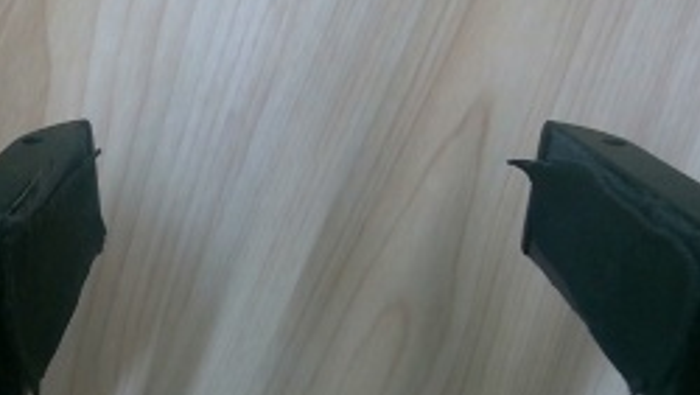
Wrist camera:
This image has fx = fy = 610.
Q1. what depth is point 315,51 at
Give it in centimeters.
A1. The distance from the camera to point 315,51 is 15.2 cm.

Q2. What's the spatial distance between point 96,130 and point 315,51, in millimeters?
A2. The distance separating point 96,130 and point 315,51 is roughly 63 mm.

